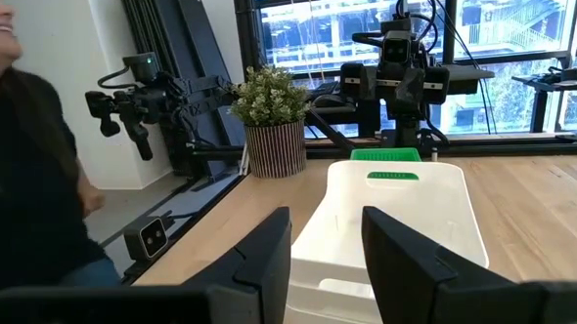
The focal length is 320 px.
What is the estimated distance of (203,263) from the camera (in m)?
0.423

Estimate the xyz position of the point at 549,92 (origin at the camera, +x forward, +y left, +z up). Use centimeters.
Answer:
(262.6, -223.8, 60.1)

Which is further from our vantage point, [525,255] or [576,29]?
[576,29]

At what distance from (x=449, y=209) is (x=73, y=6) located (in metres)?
3.014

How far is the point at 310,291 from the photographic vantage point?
0.208 m

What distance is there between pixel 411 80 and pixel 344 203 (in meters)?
0.263

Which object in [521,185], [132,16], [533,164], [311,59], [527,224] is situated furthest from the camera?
[311,59]

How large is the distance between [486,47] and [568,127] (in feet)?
3.342

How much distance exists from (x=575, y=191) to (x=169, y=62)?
280.0 cm

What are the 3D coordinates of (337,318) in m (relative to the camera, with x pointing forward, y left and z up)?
(0.211, -0.034, -0.107)

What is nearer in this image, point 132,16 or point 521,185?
point 521,185

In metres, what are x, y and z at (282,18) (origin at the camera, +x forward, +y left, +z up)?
(3.224, 0.063, 1.466)

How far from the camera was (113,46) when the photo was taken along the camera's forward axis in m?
2.573

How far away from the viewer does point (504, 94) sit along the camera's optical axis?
2952 mm

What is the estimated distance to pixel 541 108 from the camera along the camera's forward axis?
277.4 centimetres

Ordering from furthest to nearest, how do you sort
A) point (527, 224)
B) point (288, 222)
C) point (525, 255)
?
1. point (527, 224)
2. point (525, 255)
3. point (288, 222)

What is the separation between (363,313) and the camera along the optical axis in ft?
0.663

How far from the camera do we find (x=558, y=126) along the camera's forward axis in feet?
9.012

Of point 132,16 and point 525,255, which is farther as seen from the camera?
point 132,16

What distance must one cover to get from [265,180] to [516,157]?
0.550 metres

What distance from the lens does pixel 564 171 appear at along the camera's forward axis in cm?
58.1

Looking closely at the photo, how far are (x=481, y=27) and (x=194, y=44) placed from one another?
2.633 meters

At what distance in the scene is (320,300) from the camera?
209 mm
